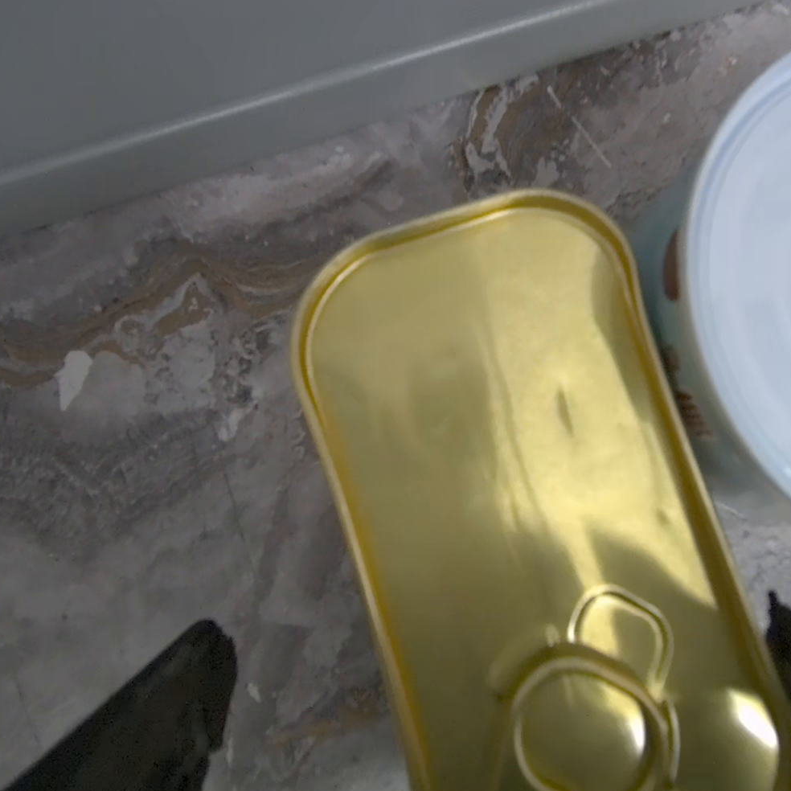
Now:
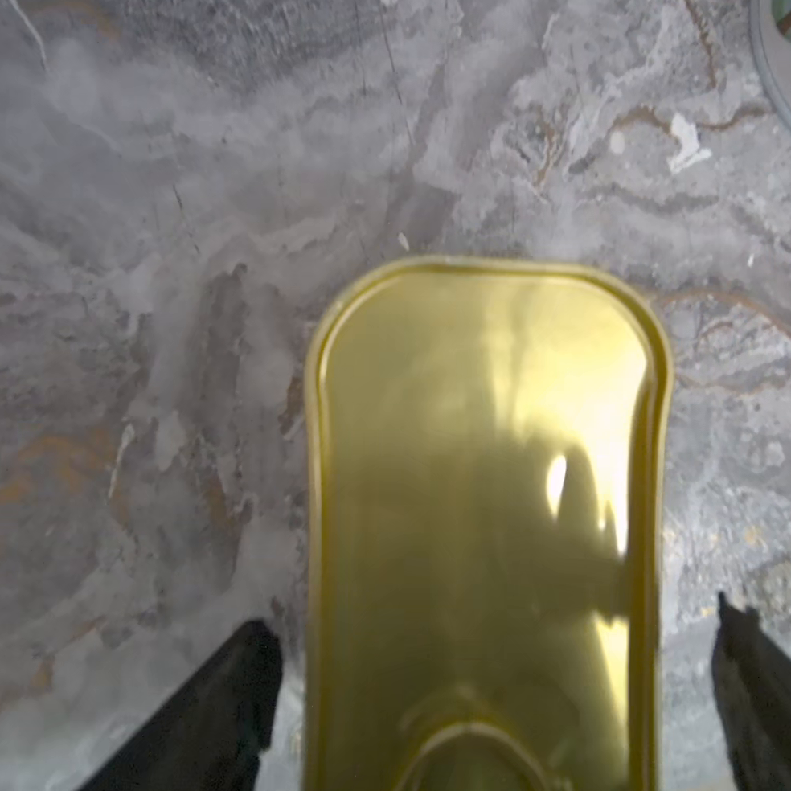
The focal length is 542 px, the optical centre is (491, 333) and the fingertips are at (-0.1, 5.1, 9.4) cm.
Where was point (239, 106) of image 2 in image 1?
[78, 577]
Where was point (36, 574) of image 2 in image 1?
out of view
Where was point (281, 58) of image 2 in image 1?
[120, 518]
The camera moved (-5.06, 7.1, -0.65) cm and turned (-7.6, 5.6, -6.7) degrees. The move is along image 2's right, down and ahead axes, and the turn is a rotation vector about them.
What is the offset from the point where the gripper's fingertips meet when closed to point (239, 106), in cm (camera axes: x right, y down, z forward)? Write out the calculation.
Same point in image 1: (78, 577)
Lens distortion: small
With the camera's turn undone = (78, 577) rotated by (7.6, -5.6, 6.7) degrees = (-14, 458)
Shift in y = 458 - 106 = 352 px
Pixels from centre = 458 - 333 = 125 px
Depth = (focal length * move down - pixels from centre * move ahead) / shift = (542 * 7.1 - 125 * (-0.65)) / 352 = (3848.2 - (-81.25)) / 352 = 3929.45 / 352 = 11.2 cm
Right of the camera: about -5.2 cm
Down from the camera: about -4.4 cm
From the fingertips = (right, down, depth) - fingertips = (-5.2, -4.4, 11.2) - (-0.1, 5.1, 9.4) = (-5.1, -9.5, 1.8) cm
Between the fingers? no
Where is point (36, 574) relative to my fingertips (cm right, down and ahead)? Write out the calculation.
Same point in image 1: out of view, so can't triangulate
Estimated depth: about 11.4 cm
Right of the camera: about -9.6 cm
Down from the camera: about 4.7 cm
From the fingertips = (right, down, depth) - fingertips = (-9.6, 4.7, 11.4) - (-0.1, 5.1, 9.4) = (-9.5, -0.4, 2.0) cm
Between the fingers? no
